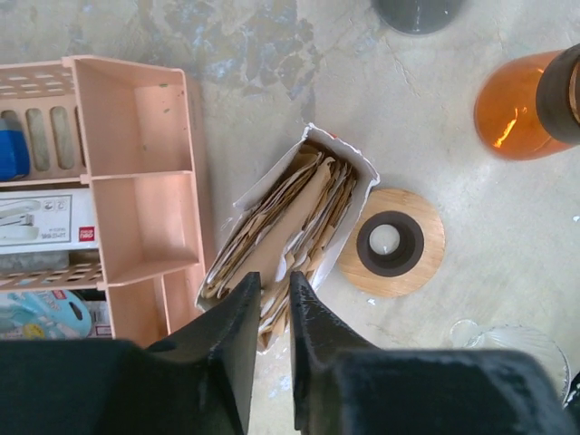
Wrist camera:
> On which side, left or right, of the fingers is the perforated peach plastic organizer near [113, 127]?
Left.
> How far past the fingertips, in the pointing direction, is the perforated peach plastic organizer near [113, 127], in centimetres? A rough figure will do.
17 centimetres.
